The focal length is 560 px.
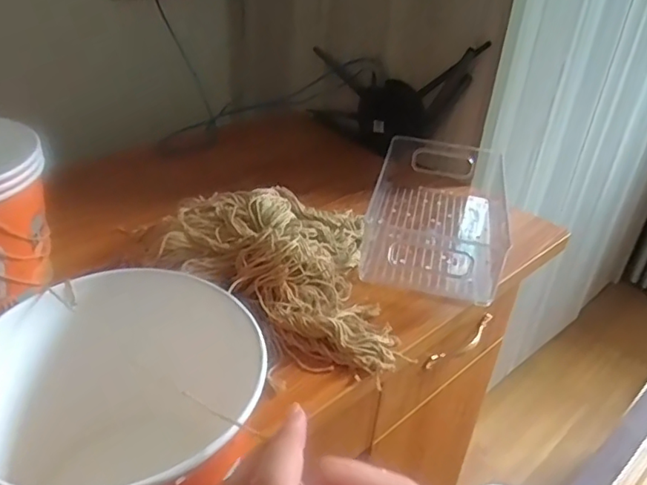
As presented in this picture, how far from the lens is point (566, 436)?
4.543 ft

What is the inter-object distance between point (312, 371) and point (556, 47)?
655 mm

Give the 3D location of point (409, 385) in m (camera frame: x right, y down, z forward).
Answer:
(0.102, 0.171, 0.663)

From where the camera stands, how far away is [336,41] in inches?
36.47

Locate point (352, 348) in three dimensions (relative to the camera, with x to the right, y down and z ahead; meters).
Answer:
(0.026, 0.096, 0.501)

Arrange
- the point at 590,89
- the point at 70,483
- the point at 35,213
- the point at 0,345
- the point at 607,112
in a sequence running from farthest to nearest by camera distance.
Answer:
the point at 607,112 → the point at 590,89 → the point at 35,213 → the point at 70,483 → the point at 0,345

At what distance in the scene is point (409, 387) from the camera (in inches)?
26.16

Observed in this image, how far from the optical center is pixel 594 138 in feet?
3.742

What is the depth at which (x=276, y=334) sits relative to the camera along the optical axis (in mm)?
513

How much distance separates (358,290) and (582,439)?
1072mm

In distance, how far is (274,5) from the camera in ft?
3.236

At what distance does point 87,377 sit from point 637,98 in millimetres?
1268

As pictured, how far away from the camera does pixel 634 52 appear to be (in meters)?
1.090

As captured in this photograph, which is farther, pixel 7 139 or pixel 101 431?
pixel 7 139

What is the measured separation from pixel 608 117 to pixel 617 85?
0.065 meters

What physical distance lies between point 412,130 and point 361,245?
27.5 cm

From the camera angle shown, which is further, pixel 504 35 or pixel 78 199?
pixel 78 199

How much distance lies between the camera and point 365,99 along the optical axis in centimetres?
88.9

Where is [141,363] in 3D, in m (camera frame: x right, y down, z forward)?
(-0.125, 0.083, 0.383)

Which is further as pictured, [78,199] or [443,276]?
[78,199]

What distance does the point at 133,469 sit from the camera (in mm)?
389

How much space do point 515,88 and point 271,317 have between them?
0.529 m

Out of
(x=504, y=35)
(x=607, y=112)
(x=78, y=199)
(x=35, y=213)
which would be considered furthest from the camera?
(x=607, y=112)
